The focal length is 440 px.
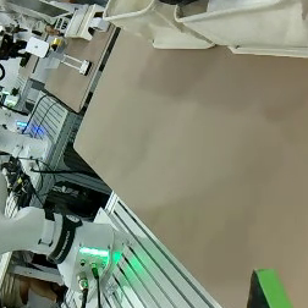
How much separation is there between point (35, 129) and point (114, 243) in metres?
1.519

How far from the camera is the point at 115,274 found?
1.066 metres

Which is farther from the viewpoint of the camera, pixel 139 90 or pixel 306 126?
pixel 139 90

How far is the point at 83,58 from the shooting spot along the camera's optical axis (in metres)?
2.106

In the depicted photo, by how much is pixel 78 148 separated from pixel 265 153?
0.737m

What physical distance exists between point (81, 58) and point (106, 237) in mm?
1249

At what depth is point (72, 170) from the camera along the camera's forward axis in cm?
211.5

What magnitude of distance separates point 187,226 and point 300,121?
0.744 ft

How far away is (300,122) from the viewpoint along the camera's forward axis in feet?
1.671

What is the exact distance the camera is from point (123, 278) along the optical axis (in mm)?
1034

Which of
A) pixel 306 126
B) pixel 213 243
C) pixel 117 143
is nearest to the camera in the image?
pixel 306 126

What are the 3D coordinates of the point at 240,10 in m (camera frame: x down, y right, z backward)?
(-0.156, 0.095, -0.465)

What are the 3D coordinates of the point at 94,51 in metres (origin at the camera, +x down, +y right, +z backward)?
(-0.466, -0.266, -1.989)

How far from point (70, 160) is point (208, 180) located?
1.585 m

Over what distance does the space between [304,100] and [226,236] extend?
19.5 centimetres

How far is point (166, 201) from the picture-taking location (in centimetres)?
70.8

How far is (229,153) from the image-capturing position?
2.008 feet

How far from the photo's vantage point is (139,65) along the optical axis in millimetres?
1021

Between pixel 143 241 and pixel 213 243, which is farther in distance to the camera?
pixel 143 241

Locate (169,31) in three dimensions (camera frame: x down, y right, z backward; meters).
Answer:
(-0.221, 0.029, -0.784)

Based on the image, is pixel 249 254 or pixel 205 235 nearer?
pixel 249 254

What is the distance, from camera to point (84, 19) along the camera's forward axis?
2198mm

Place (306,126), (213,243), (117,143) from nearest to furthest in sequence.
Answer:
(306,126) < (213,243) < (117,143)
